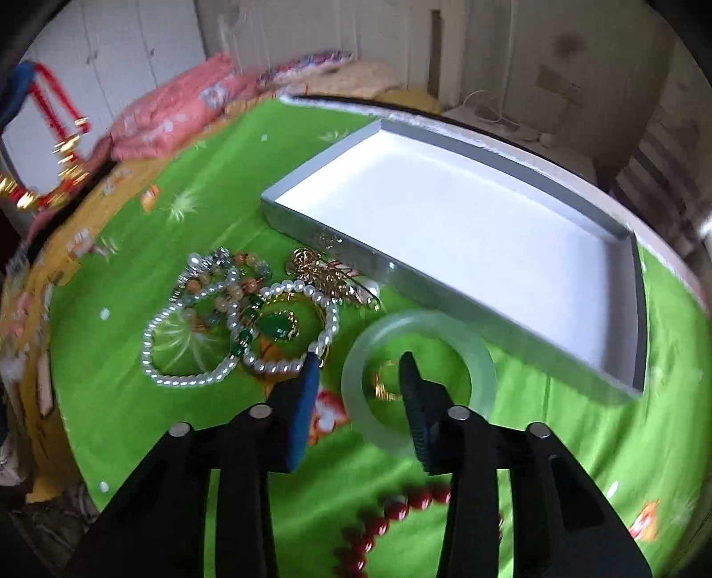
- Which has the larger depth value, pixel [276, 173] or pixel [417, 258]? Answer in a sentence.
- Pixel [276, 173] lies farther out.
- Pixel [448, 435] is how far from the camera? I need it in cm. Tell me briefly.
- 7.2 cm or so.
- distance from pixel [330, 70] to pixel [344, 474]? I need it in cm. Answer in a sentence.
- I'd say 105.3 cm.
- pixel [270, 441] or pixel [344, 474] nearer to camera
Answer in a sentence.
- Pixel [270, 441] is closer.
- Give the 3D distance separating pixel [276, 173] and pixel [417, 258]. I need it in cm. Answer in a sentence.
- The distance is about 17.6 cm.
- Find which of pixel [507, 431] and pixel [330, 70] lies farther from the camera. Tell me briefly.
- Looks like pixel [330, 70].
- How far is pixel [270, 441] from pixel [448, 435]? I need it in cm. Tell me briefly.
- Close to 5.3 cm.
